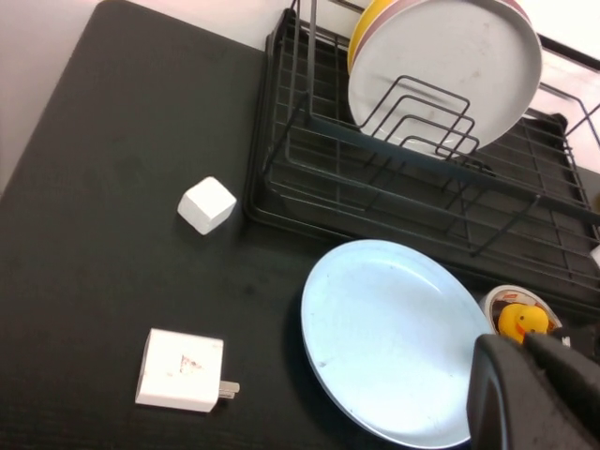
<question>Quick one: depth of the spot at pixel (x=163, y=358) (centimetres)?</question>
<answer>It's roughly 39.5 cm from the lens.</answer>
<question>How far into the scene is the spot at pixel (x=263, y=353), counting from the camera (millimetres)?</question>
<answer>It's about 458 mm away.</answer>
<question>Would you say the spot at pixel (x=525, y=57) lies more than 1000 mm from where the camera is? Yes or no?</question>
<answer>no</answer>
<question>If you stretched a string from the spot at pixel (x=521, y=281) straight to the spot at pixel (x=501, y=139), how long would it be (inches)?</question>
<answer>9.9 in</answer>
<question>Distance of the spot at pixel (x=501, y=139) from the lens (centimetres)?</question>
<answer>Somewhere near 77.1 cm.</answer>
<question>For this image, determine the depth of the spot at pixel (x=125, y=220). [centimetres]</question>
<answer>Maybe 48.7 cm.</answer>
